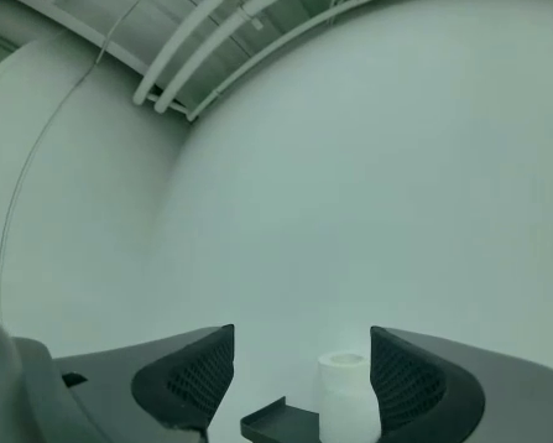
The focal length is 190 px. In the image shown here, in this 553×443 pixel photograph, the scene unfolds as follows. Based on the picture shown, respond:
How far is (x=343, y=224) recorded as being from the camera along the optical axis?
278mm

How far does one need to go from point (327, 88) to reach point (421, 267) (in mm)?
518

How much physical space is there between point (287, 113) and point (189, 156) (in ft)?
2.51

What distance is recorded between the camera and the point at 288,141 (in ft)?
1.52

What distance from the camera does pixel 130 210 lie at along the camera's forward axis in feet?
3.22

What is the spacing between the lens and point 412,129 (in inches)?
10.12

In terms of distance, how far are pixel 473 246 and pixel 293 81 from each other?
0.74 meters

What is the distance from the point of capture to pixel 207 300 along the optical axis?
17.01 inches

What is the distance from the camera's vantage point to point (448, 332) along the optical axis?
133 millimetres

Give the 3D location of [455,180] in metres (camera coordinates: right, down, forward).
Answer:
(0.240, -0.064, 0.187)

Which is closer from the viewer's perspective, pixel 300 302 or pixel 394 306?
pixel 394 306

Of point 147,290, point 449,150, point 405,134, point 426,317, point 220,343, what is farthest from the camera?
point 147,290

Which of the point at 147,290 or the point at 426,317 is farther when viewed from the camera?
the point at 147,290

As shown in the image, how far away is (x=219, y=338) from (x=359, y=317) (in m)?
0.20

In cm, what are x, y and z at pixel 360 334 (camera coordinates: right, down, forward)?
(10.5, 14.4, 19.7)

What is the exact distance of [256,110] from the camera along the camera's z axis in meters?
0.70

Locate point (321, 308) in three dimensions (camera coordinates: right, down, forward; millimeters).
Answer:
(63, 126, 246)

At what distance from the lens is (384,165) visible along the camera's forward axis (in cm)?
26.9

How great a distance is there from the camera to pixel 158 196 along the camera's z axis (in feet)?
3.78

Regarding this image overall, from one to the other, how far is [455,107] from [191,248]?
75.0 centimetres

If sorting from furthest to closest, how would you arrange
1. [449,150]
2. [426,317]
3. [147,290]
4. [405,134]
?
[147,290] > [405,134] > [449,150] > [426,317]

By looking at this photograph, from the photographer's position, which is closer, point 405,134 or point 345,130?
point 405,134

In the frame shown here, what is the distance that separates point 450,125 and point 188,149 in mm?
1332
